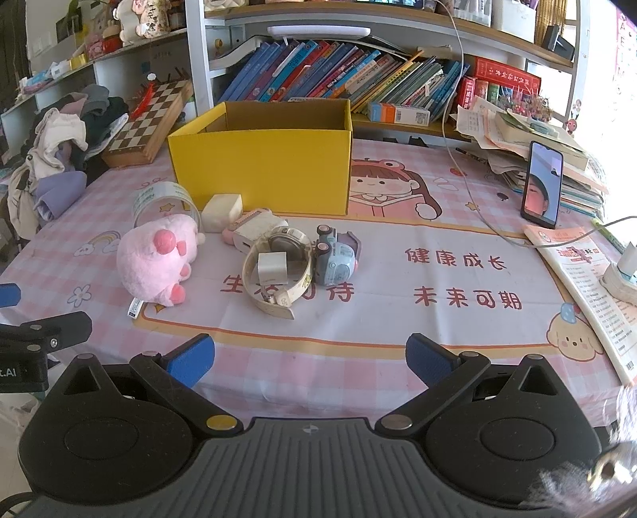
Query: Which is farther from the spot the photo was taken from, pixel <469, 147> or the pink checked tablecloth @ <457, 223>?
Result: Between pixel <469, 147> and the pink checked tablecloth @ <457, 223>, the greater distance from the camera belongs to pixel <469, 147>.
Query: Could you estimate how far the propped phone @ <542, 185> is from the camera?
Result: The range from the camera to the propped phone @ <542, 185> is 384 millimeters.
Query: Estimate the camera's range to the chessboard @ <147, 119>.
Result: From the viewpoint of this photo, the chessboard @ <147, 119> is 567 millimeters away.
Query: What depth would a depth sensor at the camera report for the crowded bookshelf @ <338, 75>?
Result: Relative to the camera, the crowded bookshelf @ <338, 75> sits at a depth of 608 millimeters.
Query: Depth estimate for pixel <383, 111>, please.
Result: The z-distance from the camera to pixel <383, 111> is 600 millimeters.
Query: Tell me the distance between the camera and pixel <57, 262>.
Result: Judging by eye, pixel <57, 262> is 327 millimeters from the camera.
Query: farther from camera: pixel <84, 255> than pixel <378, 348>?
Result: Yes.
